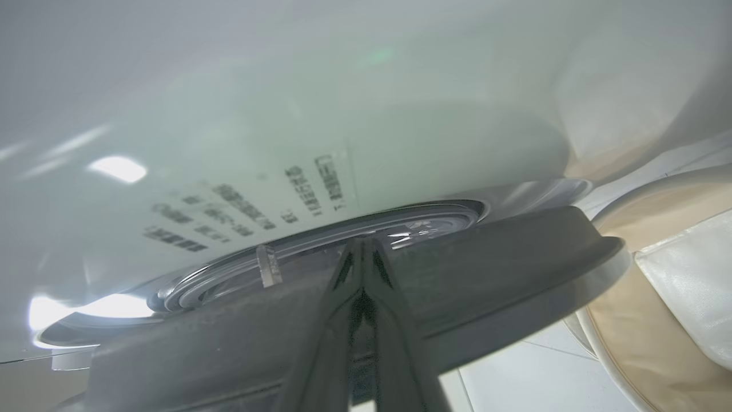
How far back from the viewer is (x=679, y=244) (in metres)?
0.30

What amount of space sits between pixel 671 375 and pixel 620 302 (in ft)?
0.29

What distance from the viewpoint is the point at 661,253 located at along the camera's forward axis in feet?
1.05

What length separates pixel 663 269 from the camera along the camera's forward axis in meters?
0.32

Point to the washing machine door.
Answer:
(502, 269)

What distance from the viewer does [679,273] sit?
308 mm

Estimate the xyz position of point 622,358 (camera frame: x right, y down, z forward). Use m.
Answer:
(0.307, 0.182, 0.320)

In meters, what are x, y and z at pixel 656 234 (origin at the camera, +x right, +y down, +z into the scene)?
(0.337, 0.034, 0.312)

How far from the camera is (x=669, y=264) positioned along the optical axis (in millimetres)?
315

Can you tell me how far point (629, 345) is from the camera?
0.33 m

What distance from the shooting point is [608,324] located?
1.114 ft

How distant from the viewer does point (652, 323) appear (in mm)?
329

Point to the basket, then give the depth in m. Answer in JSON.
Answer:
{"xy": [640, 320], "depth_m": 0.334}
